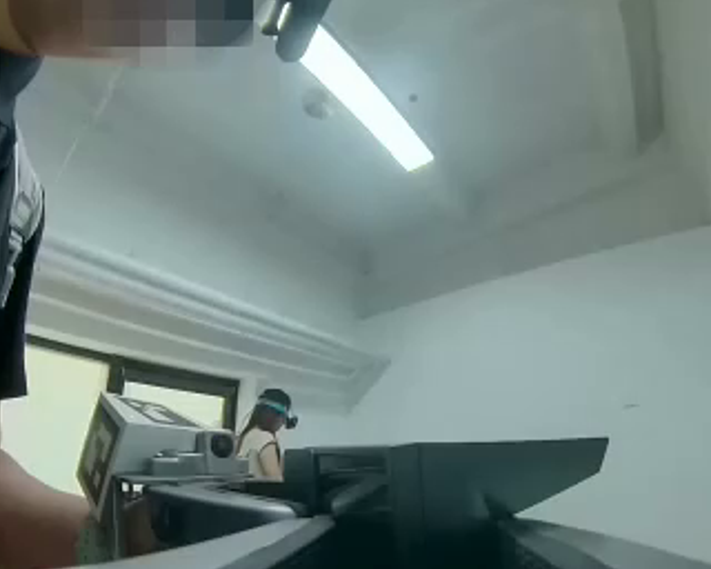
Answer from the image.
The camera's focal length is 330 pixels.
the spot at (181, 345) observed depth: 231 cm
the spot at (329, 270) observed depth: 341 cm
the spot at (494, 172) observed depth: 286 cm
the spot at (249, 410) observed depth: 243 cm
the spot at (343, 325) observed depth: 333 cm
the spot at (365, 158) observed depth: 280 cm
